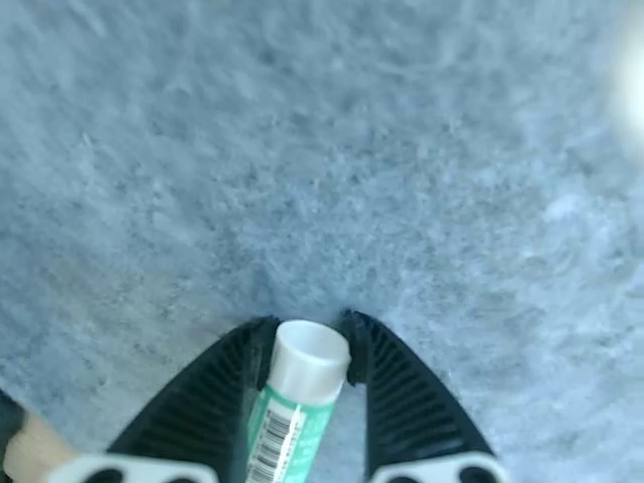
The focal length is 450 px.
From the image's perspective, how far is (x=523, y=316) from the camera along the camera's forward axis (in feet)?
0.377

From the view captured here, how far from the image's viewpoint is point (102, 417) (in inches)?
5.12

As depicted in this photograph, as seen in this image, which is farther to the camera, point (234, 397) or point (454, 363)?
point (454, 363)

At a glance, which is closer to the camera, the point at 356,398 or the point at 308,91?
the point at 308,91

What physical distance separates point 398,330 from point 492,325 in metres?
0.024

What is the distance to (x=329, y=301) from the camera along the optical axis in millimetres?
117

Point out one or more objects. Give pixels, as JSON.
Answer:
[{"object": "glue stick", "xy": [290, 428]}]

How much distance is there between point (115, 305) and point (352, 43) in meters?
0.088

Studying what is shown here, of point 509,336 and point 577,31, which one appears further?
point 509,336

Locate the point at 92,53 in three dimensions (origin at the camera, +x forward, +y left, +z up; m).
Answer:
(0.102, 0.054, 0.042)

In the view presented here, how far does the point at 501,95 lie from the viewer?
0.329 ft

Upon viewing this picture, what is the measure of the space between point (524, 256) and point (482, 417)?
1.84 inches

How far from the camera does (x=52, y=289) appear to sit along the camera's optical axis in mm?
120

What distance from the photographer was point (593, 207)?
10.6 cm

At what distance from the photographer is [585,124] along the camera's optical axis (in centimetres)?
10.1

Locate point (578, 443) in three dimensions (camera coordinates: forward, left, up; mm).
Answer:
(125, -67, -55)

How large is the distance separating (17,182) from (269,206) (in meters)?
0.062

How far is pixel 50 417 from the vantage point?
5.16 inches
